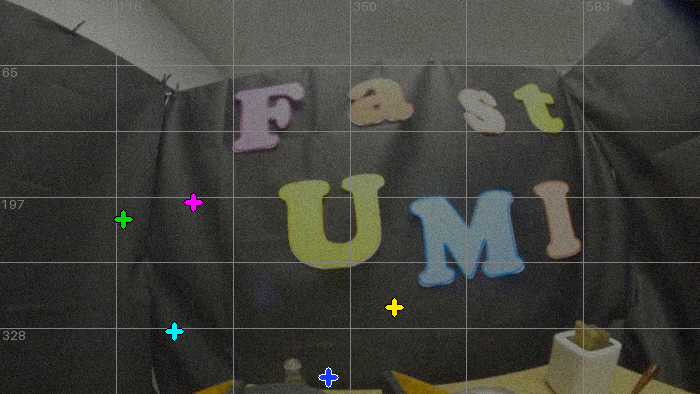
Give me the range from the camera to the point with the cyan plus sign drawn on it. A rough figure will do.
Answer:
835 mm
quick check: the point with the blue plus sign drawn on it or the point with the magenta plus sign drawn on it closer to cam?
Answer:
the point with the blue plus sign drawn on it
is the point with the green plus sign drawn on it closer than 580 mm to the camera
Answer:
no
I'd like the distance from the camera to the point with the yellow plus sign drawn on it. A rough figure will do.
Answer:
876 mm
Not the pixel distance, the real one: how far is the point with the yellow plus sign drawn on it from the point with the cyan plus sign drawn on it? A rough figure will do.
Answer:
780 mm
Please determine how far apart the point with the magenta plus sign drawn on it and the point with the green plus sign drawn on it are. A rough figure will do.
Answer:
282 mm
